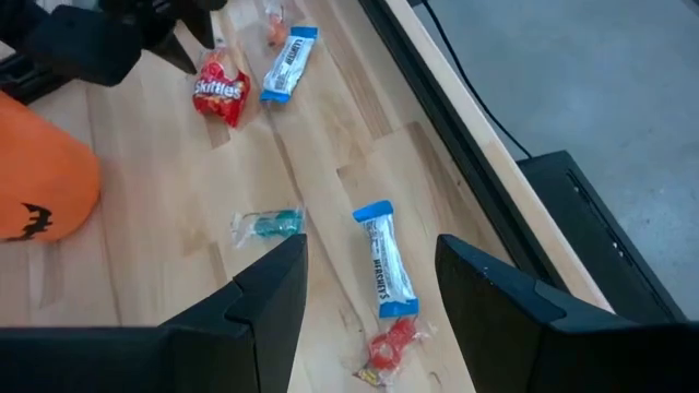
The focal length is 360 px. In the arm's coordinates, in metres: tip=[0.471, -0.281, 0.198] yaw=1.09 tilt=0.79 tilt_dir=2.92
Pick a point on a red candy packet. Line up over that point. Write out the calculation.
Red candy packet: at (220, 97)
Going straight down, the gripper lands at: (422, 309)
Error right in the picture ≈ -0.181 m
Error up in the picture ≈ 0.204 m
Picture right, in the arm's axes = (cos(yaw), sin(yaw)) = (cos(1.09), sin(1.09)) = (0.462, 0.887)
Picture up, in the arm's axes = (-sin(yaw), cos(yaw)) = (-0.887, 0.462)
Move = error right × picture right + error up × picture up = -0.181 × (0.462, 0.887) + 0.204 × (-0.887, 0.462) = (-0.265, -0.066) m
New position = tip + move = (0.471, -0.281) + (-0.265, -0.066) = (0.206, -0.347) m
Length of the move = √((-0.265)² + (-0.066)²) = 0.273 m
Lined up already (within 0.02 m)? 0.273 ≥ 0.02, so no
